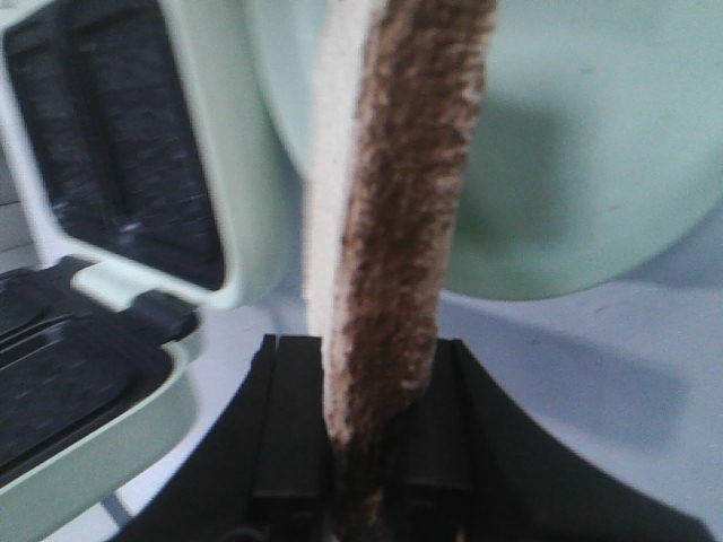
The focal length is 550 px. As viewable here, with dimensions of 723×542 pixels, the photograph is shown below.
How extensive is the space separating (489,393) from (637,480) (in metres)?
0.14

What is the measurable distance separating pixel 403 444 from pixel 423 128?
0.05 m

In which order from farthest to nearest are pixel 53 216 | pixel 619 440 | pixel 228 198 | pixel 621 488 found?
pixel 53 216 > pixel 228 198 > pixel 619 440 > pixel 621 488

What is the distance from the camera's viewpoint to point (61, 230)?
0.39 metres

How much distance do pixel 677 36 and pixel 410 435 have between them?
0.12 metres

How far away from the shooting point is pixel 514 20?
0.17 m

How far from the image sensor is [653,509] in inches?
2.62

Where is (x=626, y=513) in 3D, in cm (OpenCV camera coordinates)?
(3.1, 3.1, 6.5)

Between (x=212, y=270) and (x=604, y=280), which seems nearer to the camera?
(x=604, y=280)

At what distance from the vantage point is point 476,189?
19.7 centimetres

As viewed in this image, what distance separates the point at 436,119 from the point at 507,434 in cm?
4.6

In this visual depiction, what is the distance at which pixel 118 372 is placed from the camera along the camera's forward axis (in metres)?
0.23

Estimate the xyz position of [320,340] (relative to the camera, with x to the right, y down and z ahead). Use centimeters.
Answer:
(-0.8, 1.8, 10.8)

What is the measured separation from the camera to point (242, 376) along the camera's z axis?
0.39 m

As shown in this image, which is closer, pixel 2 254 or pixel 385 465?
pixel 385 465

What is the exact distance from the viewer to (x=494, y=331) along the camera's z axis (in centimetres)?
21.7

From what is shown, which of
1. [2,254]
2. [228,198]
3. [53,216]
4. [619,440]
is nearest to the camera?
[619,440]

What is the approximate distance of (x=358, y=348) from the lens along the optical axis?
3.21 inches

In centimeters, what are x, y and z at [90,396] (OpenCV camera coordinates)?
(-10.7, 6.0, 22.1)

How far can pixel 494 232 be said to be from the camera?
0.631 ft

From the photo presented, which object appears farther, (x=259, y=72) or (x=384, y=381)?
(x=259, y=72)

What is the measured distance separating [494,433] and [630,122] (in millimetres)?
112

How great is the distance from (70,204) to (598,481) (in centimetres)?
37.5
